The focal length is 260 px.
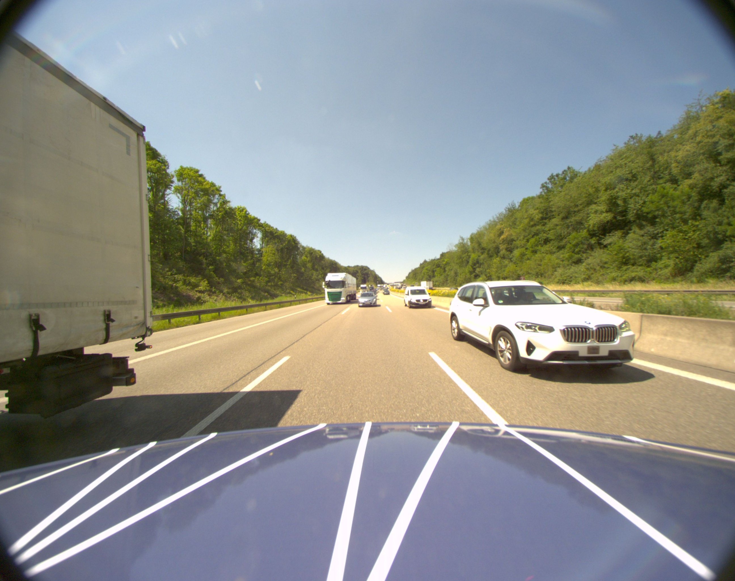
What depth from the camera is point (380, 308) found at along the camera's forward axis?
23.5 m

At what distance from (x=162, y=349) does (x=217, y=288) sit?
46787 millimetres

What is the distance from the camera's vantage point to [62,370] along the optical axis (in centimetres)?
308

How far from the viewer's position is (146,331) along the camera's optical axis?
365 cm

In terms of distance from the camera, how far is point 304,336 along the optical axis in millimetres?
9842

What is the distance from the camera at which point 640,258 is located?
3305 centimetres

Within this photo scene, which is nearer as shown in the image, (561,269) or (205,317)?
(205,317)

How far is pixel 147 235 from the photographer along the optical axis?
371 cm

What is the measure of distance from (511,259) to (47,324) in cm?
8085

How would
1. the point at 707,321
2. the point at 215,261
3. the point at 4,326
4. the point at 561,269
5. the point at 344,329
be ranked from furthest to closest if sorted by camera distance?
the point at 215,261, the point at 561,269, the point at 344,329, the point at 707,321, the point at 4,326

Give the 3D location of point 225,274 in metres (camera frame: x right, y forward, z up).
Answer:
(-30.19, 54.37, 3.96)

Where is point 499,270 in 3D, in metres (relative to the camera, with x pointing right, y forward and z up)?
(35.60, 70.34, 6.31)

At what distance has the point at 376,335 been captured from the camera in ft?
31.5

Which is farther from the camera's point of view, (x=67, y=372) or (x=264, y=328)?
(x=264, y=328)

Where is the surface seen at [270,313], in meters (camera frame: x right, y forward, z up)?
(-8.14, 21.36, -1.69)

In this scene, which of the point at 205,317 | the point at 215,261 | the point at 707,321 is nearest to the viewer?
the point at 707,321

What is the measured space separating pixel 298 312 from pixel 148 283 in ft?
58.9

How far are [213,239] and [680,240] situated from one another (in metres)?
79.4

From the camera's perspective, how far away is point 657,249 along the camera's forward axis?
3445cm

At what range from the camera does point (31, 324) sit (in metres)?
2.39

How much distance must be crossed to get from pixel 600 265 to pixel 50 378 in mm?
55082

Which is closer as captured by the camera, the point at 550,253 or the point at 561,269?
the point at 561,269

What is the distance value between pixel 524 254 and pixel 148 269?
71860 millimetres
